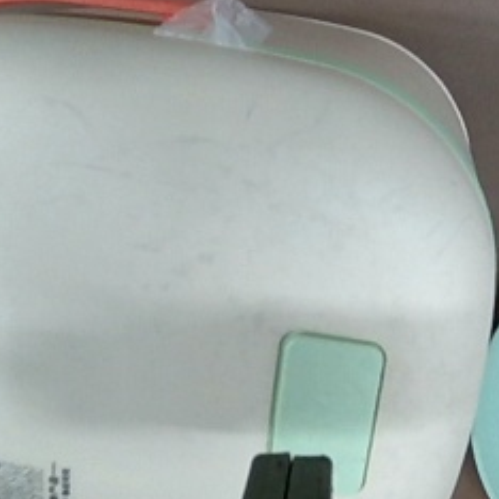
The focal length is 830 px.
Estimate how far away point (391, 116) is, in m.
0.199
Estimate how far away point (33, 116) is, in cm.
19.3
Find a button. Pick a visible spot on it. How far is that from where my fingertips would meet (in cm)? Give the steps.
Where the fingertips would meet: at (299, 480), depth ≈ 15.5 cm
Button: at (329, 378), depth ≈ 19.9 cm
Ahead = object depth - fingertip depth = 19.9 - 15.5 = 4.4 cm
Right of the fingertips ≈ 0.5 cm
Down from the fingertips ≈ -1.0 cm
Total distance = sqrt(ahead^2 + right^2 + down^2) = sqrt(4.4^2 + 0.5^2 + (-1.0)^2) = 4.5 cm
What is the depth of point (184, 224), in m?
0.192
